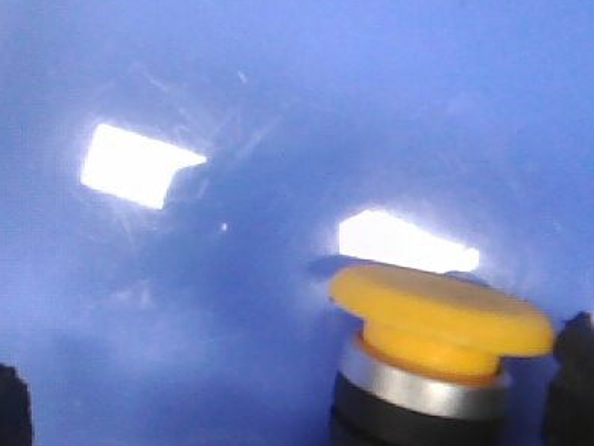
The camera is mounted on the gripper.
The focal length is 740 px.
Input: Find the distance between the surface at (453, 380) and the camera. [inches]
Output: 4.8 in
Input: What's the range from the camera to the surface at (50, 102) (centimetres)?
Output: 14.9 cm
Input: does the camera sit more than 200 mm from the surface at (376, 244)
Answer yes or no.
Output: no
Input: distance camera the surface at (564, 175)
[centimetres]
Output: 15.1 cm
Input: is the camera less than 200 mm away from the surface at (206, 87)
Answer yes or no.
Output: yes
